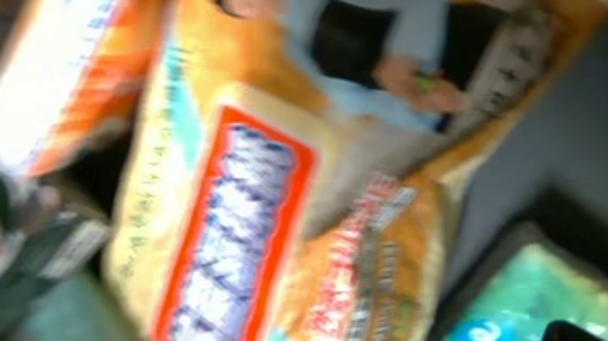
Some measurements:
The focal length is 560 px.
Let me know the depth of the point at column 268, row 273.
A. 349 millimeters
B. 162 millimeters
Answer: B
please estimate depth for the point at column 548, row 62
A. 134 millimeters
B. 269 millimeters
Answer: A
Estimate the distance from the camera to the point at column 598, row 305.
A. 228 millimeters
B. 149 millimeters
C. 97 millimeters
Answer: B
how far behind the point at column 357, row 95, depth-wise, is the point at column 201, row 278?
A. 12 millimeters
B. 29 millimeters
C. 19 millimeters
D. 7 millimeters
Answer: B
